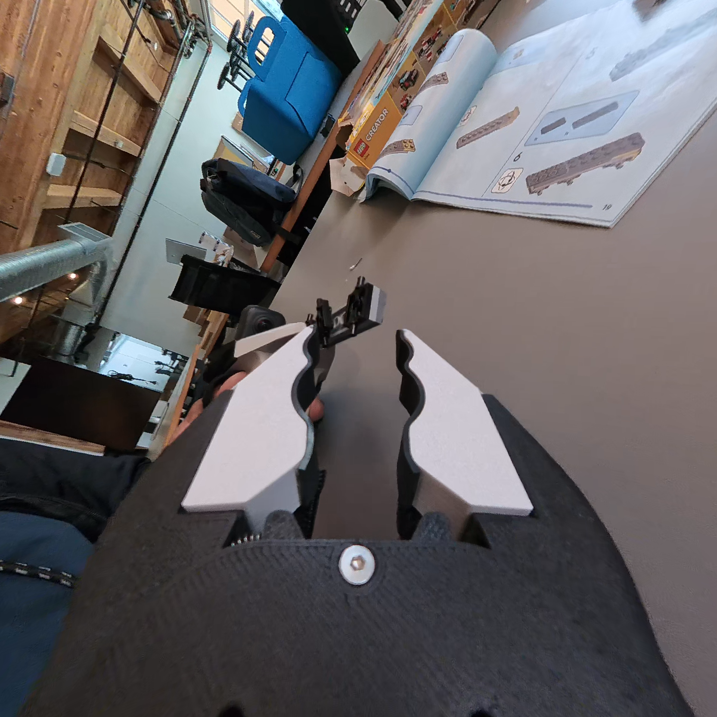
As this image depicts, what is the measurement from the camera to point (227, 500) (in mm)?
64

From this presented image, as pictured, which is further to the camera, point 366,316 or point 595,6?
point 595,6

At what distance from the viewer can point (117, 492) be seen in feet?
1.003

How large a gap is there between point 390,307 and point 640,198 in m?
0.155

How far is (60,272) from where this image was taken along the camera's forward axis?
4136 mm

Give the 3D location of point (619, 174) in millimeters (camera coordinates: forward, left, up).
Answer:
(133, -116, 82)

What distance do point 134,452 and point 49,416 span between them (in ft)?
1.688

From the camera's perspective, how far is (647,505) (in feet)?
0.291

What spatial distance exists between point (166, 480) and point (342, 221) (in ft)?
1.461

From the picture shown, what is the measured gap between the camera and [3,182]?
11.087 feet

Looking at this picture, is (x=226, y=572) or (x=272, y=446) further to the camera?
(x=272, y=446)

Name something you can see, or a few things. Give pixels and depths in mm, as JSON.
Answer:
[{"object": "blue armchair", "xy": [287, 89], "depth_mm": 1121}, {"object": "dark bag", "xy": [244, 198], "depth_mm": 945}, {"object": "yellow lego box", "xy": [382, 124], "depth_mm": 367}, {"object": "grey table", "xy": [543, 368], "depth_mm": 128}, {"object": "open instruction booklet", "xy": [543, 116], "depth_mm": 187}]

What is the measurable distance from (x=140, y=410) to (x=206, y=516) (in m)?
2.445

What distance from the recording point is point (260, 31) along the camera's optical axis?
1.028 m

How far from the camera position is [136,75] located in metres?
4.653

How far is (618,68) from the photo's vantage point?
0.156 meters

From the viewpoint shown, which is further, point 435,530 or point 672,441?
point 672,441

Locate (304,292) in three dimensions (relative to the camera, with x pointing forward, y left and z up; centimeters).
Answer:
(45.8, 8.2, 10.0)
